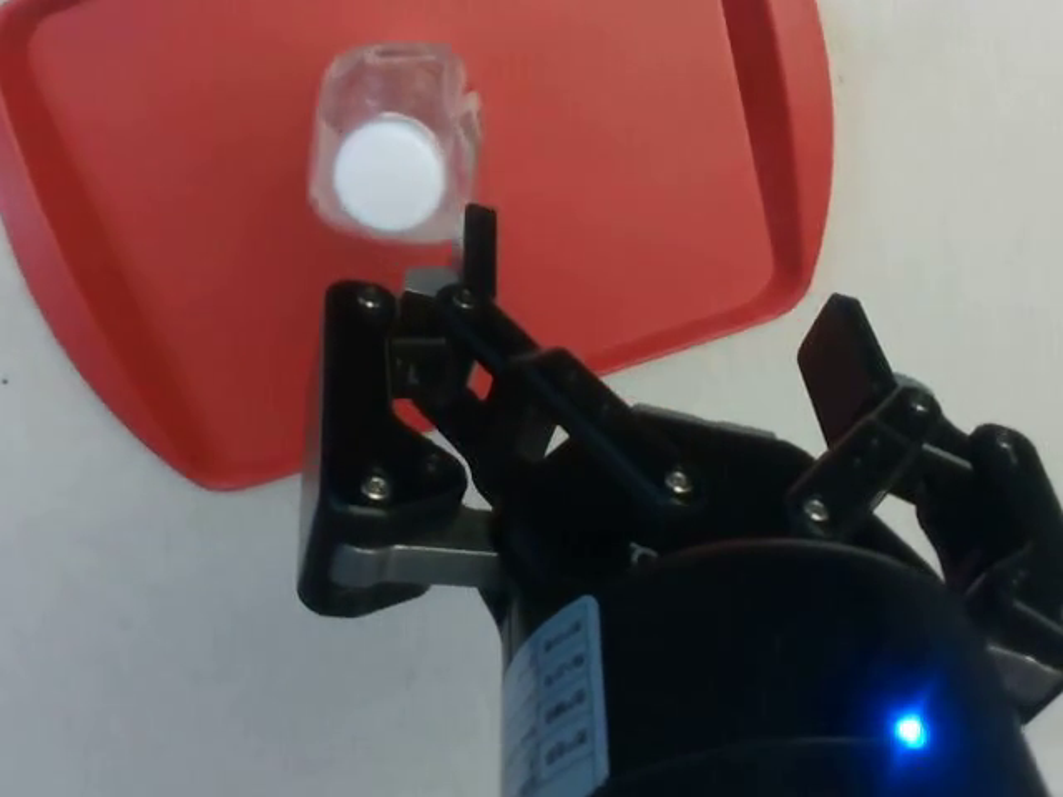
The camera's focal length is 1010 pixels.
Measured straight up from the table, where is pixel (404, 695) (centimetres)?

It's 0.0 centimetres up.

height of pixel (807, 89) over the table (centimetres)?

It's 2.5 centimetres up.

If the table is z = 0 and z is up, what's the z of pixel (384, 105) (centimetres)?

Its height is 20.7 centimetres.

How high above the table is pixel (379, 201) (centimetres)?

Its height is 22.6 centimetres.

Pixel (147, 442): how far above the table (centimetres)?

It's 1.7 centimetres up.

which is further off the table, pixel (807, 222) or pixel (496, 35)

It's pixel (807, 222).

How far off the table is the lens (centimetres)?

It's 51.7 centimetres up.

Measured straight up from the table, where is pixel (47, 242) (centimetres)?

It's 2.1 centimetres up.

